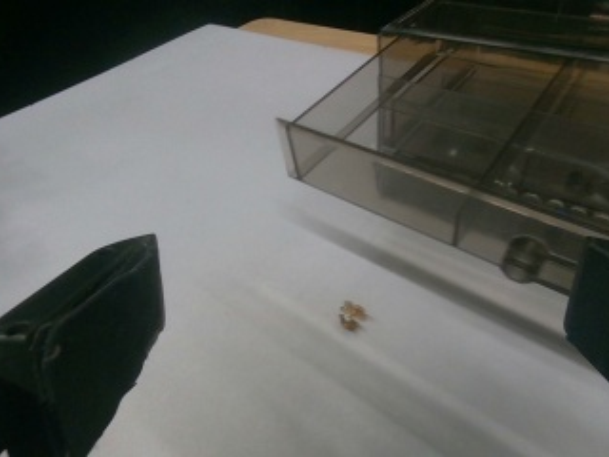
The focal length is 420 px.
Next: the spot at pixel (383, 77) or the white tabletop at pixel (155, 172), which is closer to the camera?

the spot at pixel (383, 77)

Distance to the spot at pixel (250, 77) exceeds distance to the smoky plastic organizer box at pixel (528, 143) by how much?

10.3 inches

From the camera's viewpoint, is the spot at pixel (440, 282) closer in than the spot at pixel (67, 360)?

no

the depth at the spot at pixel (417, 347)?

7.6 inches

